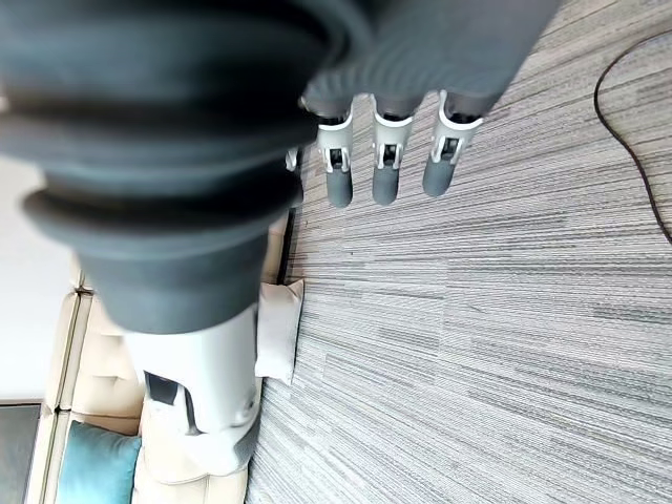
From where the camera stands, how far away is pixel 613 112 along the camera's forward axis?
582 millimetres

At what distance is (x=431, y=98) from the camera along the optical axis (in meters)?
0.937

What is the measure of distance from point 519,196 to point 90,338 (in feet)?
6.124

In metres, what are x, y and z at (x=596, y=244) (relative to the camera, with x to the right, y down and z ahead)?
(0.470, -0.041, 0.574)

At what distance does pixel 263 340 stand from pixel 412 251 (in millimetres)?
637

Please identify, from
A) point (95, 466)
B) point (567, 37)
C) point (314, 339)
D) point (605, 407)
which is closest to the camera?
point (605, 407)

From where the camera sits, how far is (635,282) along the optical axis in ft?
1.719

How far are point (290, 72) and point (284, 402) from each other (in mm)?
1372

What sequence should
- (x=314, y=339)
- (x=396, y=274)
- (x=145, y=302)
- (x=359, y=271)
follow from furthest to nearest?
(x=314, y=339) > (x=359, y=271) > (x=396, y=274) > (x=145, y=302)

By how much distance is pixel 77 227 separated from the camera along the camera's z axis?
61mm

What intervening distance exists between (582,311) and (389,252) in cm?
48.9

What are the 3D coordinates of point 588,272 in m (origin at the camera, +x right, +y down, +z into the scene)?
(0.457, 0.008, 0.577)

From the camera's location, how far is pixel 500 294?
69.5 centimetres

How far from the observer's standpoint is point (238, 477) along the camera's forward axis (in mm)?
1336

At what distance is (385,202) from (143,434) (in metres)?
1.628

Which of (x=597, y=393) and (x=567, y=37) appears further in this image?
(x=567, y=37)

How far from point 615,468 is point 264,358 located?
0.972m

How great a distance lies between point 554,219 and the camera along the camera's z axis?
634 mm

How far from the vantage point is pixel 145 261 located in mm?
65

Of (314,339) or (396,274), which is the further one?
(314,339)

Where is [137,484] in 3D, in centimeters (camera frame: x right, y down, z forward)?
(-75.1, 88.0, 135.7)

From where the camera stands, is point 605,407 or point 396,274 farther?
point 396,274

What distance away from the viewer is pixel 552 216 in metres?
0.636
